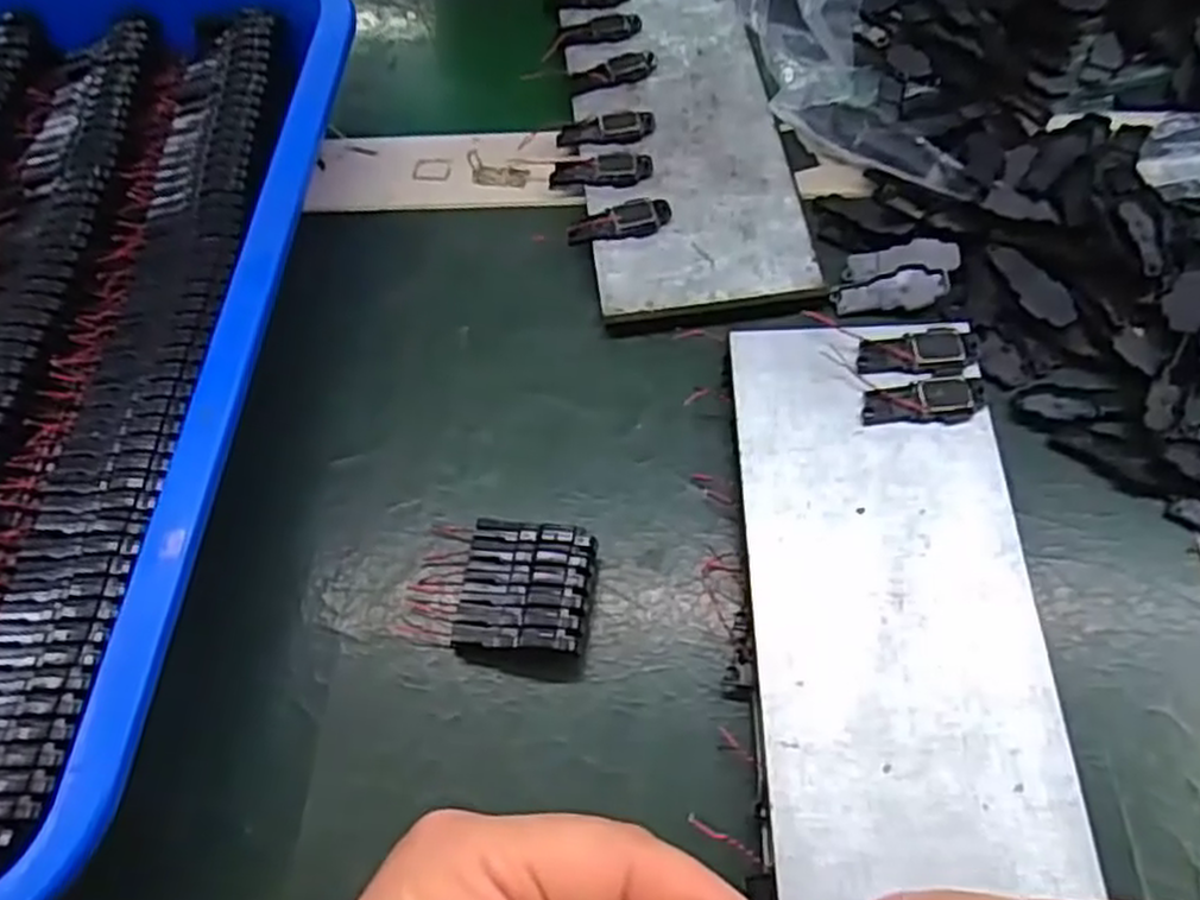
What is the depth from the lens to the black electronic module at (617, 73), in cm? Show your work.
Edges: (569, 80), (656, 62)
Actual span across the view ≈ 3.7 cm
Apparent span = √((656 - 569)² + (80 - 62)²) = 89 px
Focal length ≈ 880 px
Depth = focal length · actual span / apparent span = 880 · 3.7 / 89 = 36.6 cm
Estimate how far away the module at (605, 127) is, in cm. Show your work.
Edges: (557, 133), (655, 127)
Actual span across the view ≈ 4.0 cm
Apparent span = √((655 - 557)² + (133 - 127)²) = 98 px
Depth = focal length · actual span / apparent span = 880 · 4.0 / 98 = 35.9 cm
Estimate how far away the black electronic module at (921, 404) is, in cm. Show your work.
Edges: (863, 402), (983, 400)
Actual span across the view ≈ 3.8 cm
Apparent span = √((983 - 863)² + (402 - 400)²) = 120 px
Depth = focal length · actual span / apparent span = 880 · 3.8 / 120 = 27.9 cm
